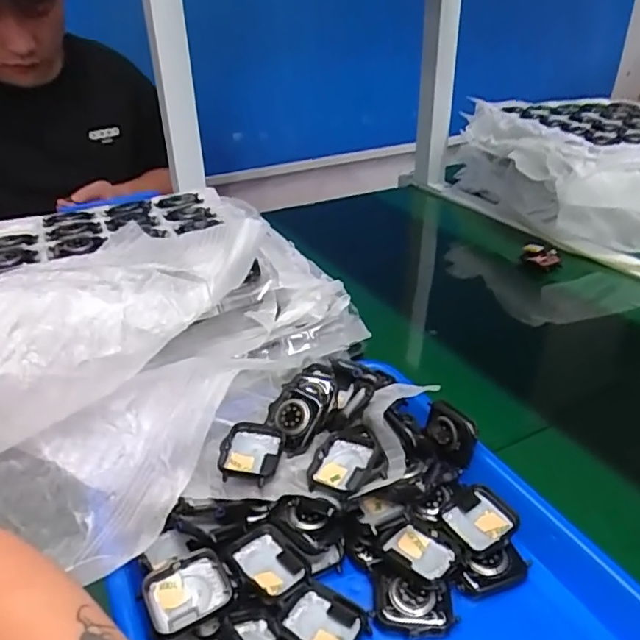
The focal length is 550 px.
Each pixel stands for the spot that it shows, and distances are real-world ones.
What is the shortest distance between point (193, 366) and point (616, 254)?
56.1 cm

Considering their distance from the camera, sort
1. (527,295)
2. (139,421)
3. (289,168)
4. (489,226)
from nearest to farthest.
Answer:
(139,421) < (527,295) < (489,226) < (289,168)

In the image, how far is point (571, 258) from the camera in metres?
0.700

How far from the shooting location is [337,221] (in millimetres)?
978

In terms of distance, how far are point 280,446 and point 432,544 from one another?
0.369 feet

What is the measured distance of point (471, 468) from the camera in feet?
1.204

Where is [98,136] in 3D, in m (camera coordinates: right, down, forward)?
(-0.431, -0.357, 1.068)

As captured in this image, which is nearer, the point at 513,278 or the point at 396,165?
the point at 513,278

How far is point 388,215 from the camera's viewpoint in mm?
982

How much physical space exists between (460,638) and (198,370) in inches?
9.11

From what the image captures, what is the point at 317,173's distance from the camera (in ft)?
4.932

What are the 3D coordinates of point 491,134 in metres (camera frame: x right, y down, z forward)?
(0.259, -0.281, 0.833)

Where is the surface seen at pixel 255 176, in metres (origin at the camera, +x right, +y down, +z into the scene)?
(-0.169, -0.379, 1.446)

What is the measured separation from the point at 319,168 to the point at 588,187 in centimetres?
90.1

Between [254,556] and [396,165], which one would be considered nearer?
[254,556]

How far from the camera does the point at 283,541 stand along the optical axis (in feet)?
1.084

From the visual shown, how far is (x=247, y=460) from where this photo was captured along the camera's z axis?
35.4 centimetres

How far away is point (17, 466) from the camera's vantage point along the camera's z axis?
0.342m

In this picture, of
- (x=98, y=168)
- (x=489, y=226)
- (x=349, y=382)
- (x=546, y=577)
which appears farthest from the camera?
(x=98, y=168)

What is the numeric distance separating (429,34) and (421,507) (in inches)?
27.53

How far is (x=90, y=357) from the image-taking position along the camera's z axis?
0.339 m

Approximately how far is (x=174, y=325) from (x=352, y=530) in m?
0.170

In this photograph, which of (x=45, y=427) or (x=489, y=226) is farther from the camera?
(x=489, y=226)
